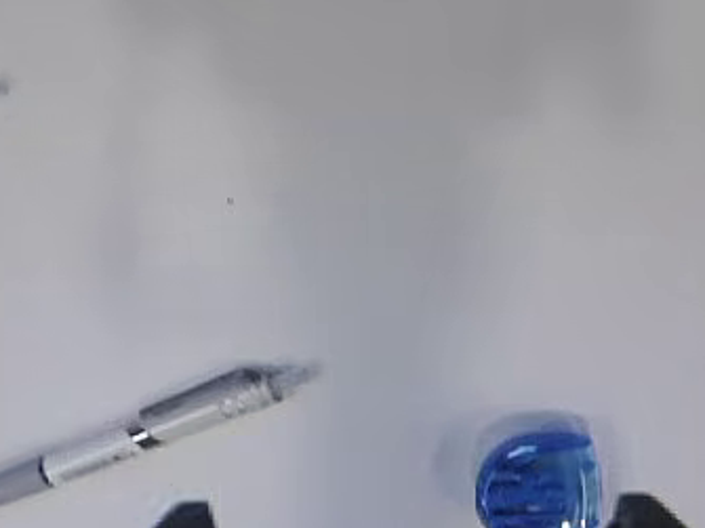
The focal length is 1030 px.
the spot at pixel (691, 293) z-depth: 13.1 inches
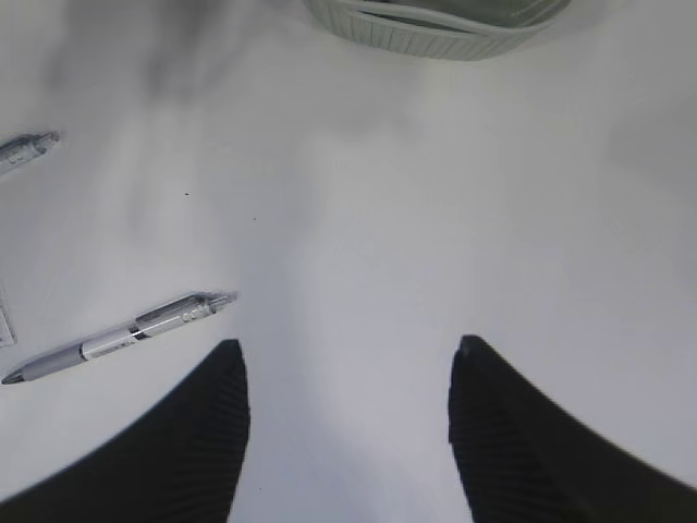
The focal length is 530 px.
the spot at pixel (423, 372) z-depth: 13.7 inches
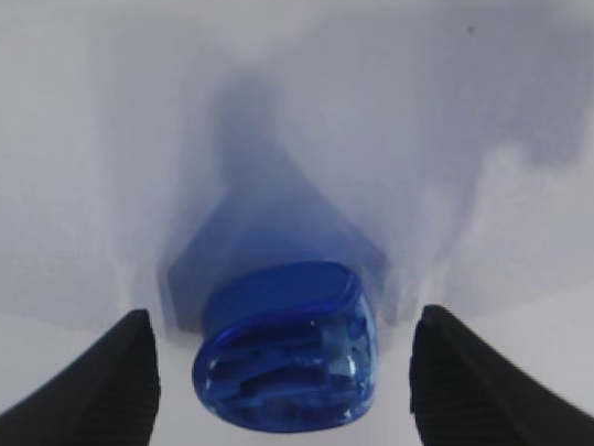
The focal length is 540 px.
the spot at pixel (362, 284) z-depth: 5.0 inches
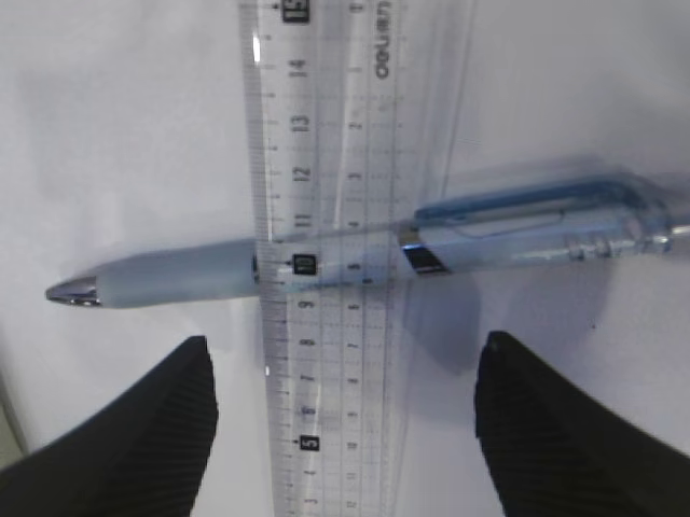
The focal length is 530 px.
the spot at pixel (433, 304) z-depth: 4.9 inches
